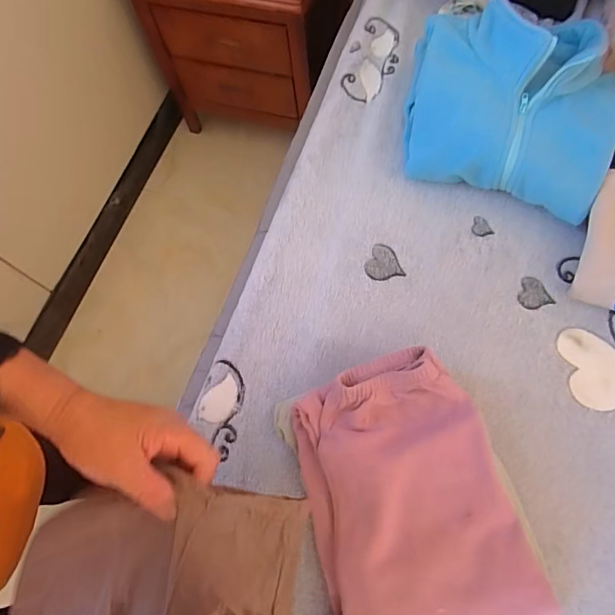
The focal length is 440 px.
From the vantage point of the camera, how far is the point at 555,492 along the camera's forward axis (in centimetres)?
48.2

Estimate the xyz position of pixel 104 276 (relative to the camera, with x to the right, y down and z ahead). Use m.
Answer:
(-0.562, -0.088, 1.238)

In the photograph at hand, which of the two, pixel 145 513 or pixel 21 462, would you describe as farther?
pixel 21 462

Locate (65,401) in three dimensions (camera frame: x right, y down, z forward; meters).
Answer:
(-0.183, 0.071, 0.338)

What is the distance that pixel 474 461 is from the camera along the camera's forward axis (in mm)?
433

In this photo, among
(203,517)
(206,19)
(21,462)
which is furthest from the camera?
(206,19)

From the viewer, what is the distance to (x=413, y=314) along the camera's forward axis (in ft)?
1.860

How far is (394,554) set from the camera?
1.358ft

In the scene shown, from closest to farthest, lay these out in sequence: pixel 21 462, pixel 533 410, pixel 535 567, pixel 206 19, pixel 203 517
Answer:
pixel 203 517, pixel 535 567, pixel 533 410, pixel 21 462, pixel 206 19

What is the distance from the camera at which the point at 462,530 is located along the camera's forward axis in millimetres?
412

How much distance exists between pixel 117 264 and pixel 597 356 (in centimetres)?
117.0

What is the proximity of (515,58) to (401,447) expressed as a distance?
491 millimetres

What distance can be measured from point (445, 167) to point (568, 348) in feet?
0.942

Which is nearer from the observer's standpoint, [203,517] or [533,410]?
[203,517]

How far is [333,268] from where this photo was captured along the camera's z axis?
0.597 metres

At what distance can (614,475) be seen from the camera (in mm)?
481

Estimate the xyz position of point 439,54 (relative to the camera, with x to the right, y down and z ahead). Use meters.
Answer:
(0.179, -0.344, 0.594)

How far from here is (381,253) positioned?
599mm

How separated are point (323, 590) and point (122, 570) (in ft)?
0.732

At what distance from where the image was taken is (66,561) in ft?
1.139

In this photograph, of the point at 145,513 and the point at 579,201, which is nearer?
the point at 145,513

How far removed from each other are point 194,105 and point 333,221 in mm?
921

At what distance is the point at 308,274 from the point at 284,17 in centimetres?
69.0
